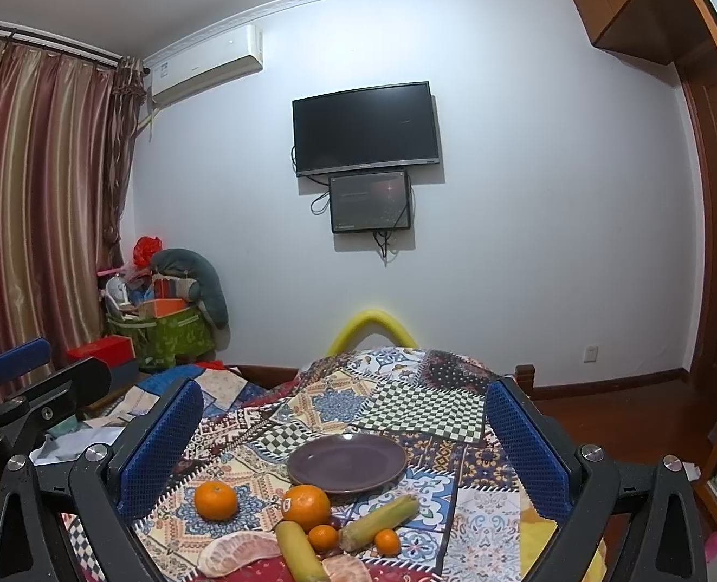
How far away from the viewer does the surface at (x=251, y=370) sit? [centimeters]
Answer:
124.4 cm.
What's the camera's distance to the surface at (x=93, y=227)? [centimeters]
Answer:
161.0 cm.
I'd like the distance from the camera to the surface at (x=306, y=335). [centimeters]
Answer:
185.0 cm.
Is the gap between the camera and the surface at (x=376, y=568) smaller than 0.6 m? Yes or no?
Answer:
Yes.
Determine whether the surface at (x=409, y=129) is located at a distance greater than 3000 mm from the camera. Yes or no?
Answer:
No.
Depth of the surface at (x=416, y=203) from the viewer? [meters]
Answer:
1.598 m.
